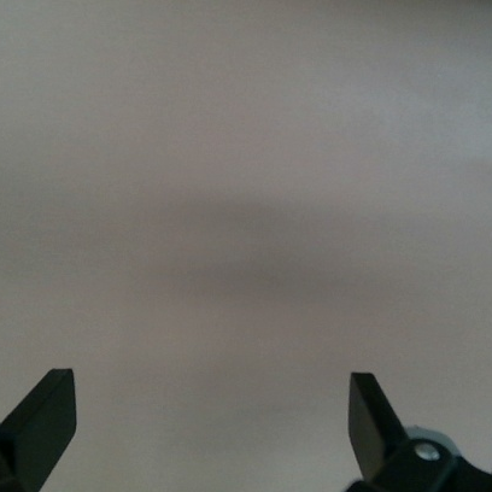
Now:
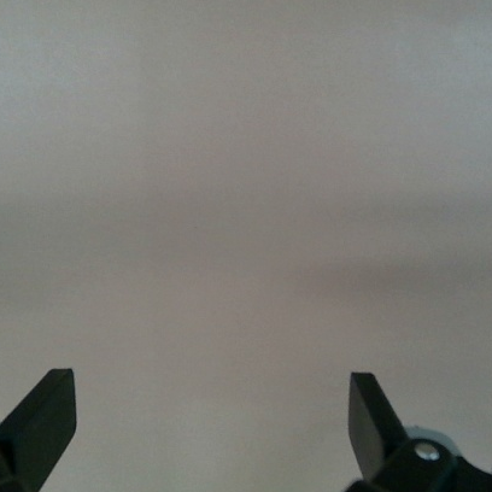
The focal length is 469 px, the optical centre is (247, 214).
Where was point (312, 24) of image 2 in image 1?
[322, 79]
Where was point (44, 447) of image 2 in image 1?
on the gripper
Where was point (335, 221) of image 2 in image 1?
[310, 257]
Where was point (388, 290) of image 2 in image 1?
[343, 323]
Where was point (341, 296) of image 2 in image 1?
[303, 325]
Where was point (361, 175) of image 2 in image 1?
[338, 219]
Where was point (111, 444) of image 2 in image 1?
hidden
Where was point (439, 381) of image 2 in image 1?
hidden
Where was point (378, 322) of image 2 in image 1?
[329, 351]
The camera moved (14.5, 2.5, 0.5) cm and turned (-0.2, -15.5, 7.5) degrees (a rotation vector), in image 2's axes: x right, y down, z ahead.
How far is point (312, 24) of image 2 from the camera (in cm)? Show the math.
Same point in image 1: (322, 79)
Lens distortion: small
Corrected for the turn = (322, 79) rotated by (0.2, 15.5, -7.5) degrees = (441, 48)
Shift in x = 441 - 312 = 129 px
Pixels from centre = 441 - 247 = 194 px
Depth = (focal length · move right - pixels from centre · move ahead) / shift = (469 · 14.5 - 194 · 0.5) / 129 = (6800.5 - 97) / 129 = 6703.5 / 129 = 52.0 cm
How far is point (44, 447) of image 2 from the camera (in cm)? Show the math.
Same point in image 1: it moves with the camera, so can't triangulate
Estimated depth ≈ 12.7 cm
